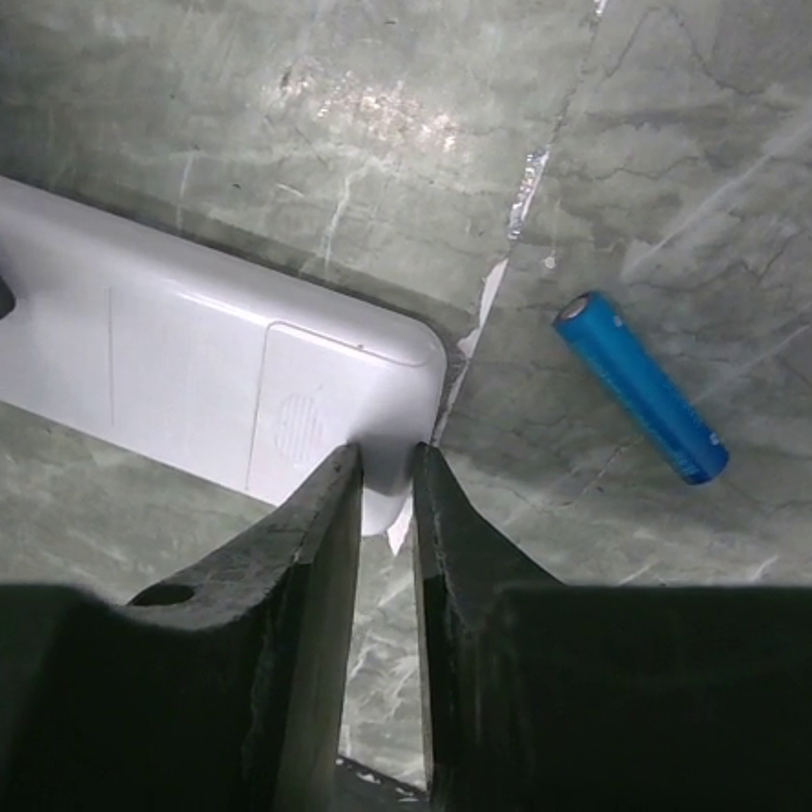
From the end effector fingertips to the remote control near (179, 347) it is 0.048 m.
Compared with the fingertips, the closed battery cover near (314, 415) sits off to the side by 0.014 m to the left.
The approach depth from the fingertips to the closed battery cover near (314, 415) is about 0.006 m.
